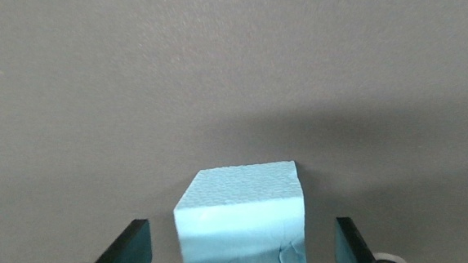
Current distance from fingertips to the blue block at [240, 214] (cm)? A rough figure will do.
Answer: The gap from the gripper tips to the blue block at [240, 214] is around 4cm.
